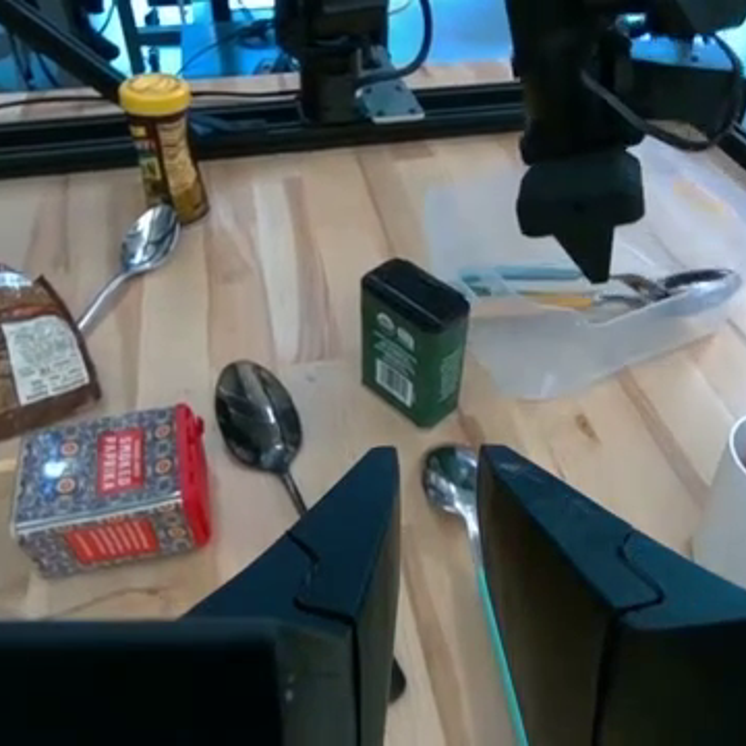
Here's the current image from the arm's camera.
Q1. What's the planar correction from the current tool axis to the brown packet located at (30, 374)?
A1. Left 22.8cm, down 9.0cm

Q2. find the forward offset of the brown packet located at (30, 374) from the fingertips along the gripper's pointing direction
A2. 28.4cm

